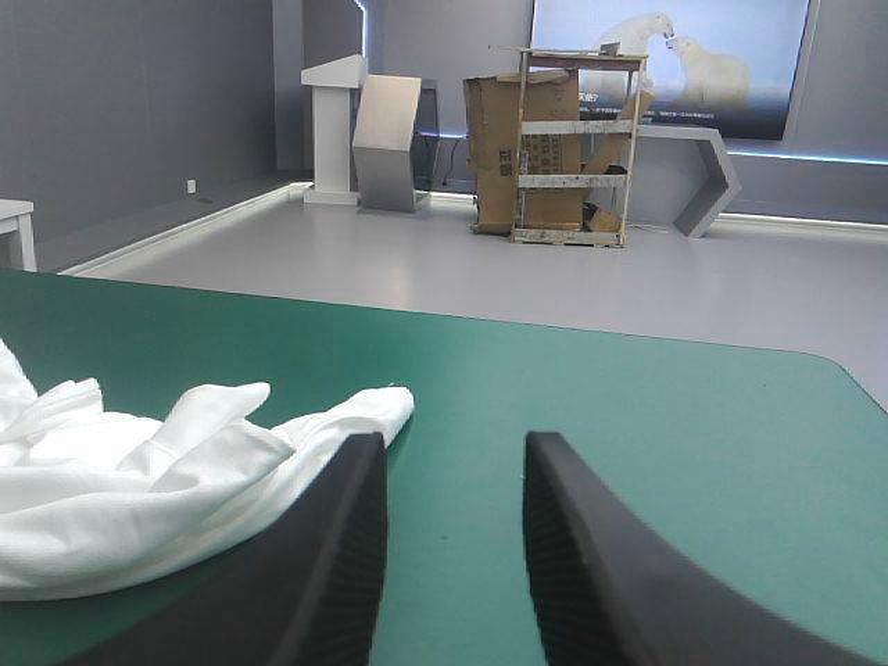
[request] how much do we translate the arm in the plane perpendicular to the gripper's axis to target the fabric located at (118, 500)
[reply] left by 6.2 inches, then down by 5.2 inches
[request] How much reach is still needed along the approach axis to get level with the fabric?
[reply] roughly 6.7 inches
